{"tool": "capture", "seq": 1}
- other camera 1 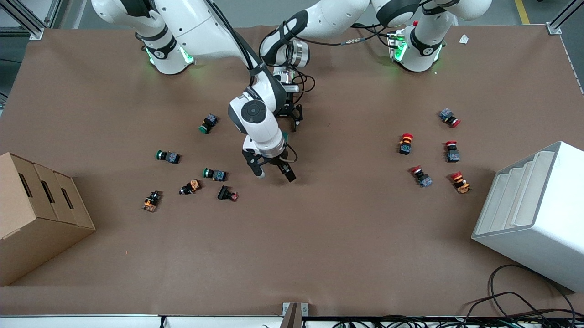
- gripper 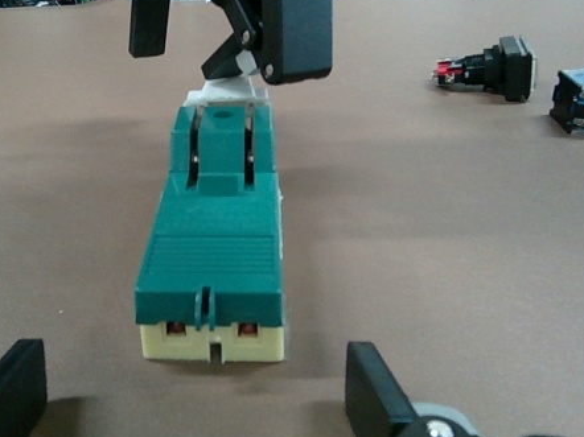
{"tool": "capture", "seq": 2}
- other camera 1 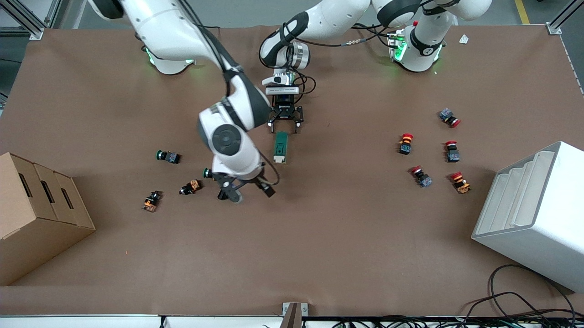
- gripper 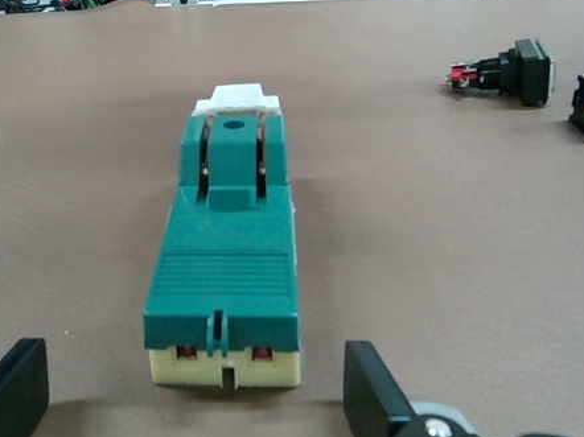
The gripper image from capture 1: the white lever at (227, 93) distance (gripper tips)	124 mm
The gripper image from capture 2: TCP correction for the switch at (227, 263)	10 mm right and 36 mm up
